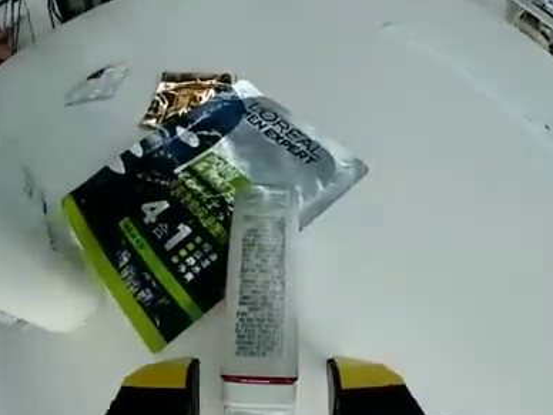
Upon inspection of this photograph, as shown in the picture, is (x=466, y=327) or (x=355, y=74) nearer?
(x=466, y=327)

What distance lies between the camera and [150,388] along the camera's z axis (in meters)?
0.07

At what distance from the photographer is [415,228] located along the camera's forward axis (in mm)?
158

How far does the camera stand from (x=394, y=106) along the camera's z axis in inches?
8.53

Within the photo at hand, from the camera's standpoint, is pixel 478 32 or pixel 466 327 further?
pixel 478 32

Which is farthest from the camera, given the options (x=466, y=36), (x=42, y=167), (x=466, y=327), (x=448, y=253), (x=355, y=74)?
(x=466, y=36)

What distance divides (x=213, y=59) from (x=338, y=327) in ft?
0.79

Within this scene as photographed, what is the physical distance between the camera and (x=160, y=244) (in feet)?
0.47

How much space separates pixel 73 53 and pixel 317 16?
31.2 centimetres

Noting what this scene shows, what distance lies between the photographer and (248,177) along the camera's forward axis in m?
0.17

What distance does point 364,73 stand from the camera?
241 mm

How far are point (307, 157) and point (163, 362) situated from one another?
13.7 cm

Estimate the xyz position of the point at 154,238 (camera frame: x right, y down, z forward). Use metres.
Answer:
(-0.062, 0.016, 0.145)

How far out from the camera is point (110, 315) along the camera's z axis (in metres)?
0.12

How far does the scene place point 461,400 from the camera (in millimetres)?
106

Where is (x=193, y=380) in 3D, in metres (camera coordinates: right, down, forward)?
(-0.027, 0.056, 0.084)

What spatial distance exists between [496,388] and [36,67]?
1.838ft

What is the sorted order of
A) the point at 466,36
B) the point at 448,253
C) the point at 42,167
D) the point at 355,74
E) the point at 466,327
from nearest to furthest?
the point at 466,327 → the point at 448,253 → the point at 42,167 → the point at 355,74 → the point at 466,36

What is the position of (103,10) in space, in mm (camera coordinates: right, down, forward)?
(-295, -352, 377)

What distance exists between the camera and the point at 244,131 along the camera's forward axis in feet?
0.62

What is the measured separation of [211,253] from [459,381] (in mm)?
143

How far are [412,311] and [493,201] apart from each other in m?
0.11
